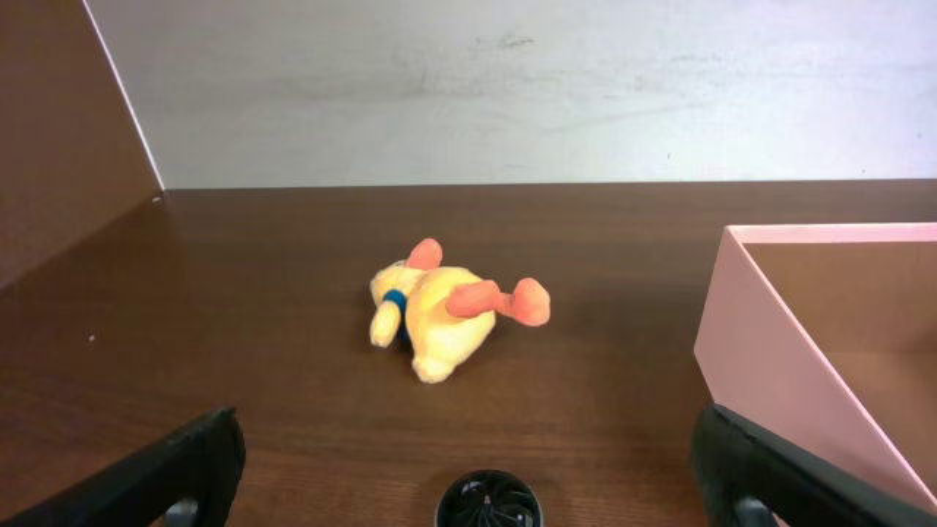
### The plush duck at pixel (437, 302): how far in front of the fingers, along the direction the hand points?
8.0 in

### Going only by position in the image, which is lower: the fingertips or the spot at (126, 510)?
The spot at (126, 510)

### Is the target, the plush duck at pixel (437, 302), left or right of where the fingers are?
Left

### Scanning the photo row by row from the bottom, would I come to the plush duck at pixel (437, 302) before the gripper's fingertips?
No

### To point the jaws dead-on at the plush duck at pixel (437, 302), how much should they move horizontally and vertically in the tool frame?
Left 0.9 in, then down 3.6 in

